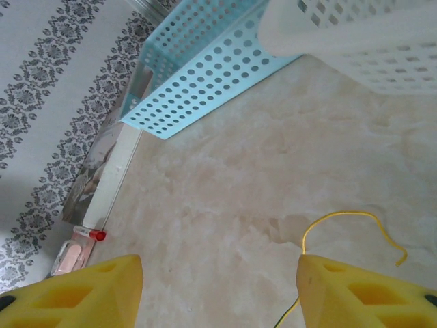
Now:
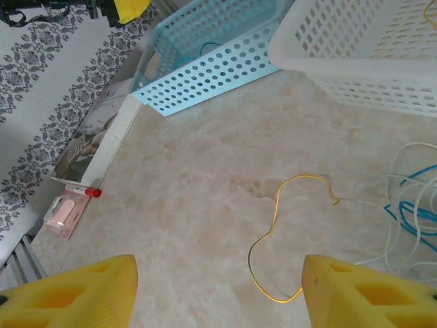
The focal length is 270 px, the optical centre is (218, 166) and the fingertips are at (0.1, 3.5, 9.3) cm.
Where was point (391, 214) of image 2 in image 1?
out of view
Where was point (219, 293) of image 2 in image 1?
out of view
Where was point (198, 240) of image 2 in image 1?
[205, 304]
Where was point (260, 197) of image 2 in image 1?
[280, 242]
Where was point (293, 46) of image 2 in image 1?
[295, 21]
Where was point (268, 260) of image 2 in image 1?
out of view
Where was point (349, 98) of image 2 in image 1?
[395, 83]
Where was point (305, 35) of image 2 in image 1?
[313, 3]
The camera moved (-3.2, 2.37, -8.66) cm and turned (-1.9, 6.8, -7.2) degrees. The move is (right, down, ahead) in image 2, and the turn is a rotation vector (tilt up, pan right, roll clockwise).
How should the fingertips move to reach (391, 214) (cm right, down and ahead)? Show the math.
Same point in image 1: out of view, so can't triangulate
Estimated depth ≈ 22.5 cm
Right of the camera ≈ 14.6 cm
Down from the camera ≈ 4.0 cm
Offset = (right, down, depth) - fingertips = (14.6, 4.0, 22.5) - (0.1, 3.5, 9.3) = (14.5, 0.5, 13.2) cm
Would the fingertips close on that exact spot? no
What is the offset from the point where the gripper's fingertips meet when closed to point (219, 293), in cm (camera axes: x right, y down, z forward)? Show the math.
Same point in image 1: out of view, so can't triangulate
Estimated depth ≈ 28.3 cm
Right of the camera = (x - centre x) * depth / focal length = (219 - 218) * 28.3 / 270 = 0.1 cm
Down from the camera = (y - centre y) * depth / focal length = (293 - 166) * 28.3 / 270 = 13.3 cm
Offset = (right, down, depth) - fingertips = (0.1, 13.3, 28.3) - (0.1, 3.5, 9.3) = (0.0, 9.8, 19.0) cm
Would the fingertips close on that exact spot? no
